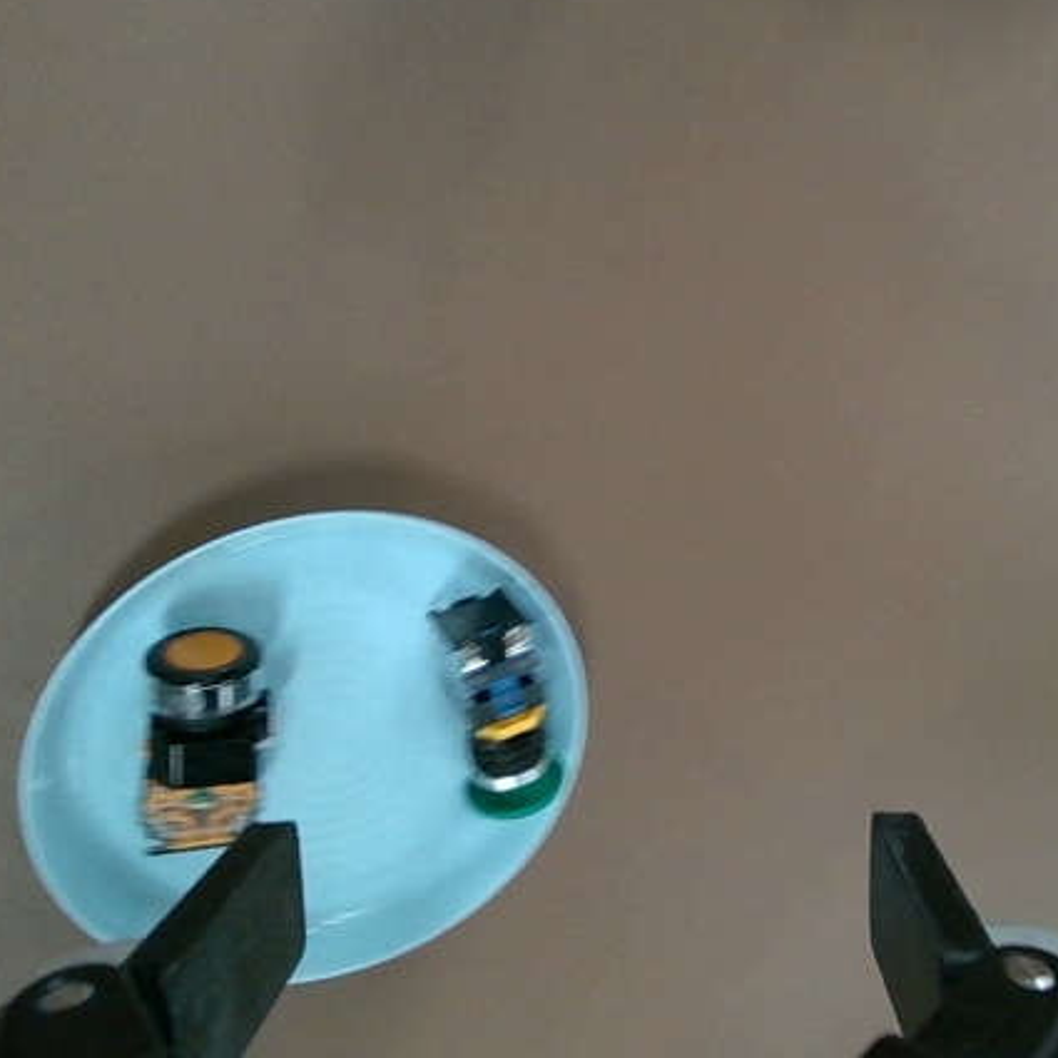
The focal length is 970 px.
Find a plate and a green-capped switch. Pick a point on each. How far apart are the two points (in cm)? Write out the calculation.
Plate: pixel (384, 825), depth ≈ 36.9 cm
Green-capped switch: pixel (504, 698), depth ≈ 33.4 cm
Offset in the image plane ≈ 7.7 cm
Depth offset = 36.9 - 33.4 = 3.5 cm
Distance = √(offset in the image plane² + depth offset²) = √(7.7² + 3.5²) = 8.5 cm
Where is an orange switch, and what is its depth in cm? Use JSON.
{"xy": [205, 735], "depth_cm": 30.5}
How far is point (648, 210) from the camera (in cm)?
34.2
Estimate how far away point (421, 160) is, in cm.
30.6
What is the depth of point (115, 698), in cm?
31.4
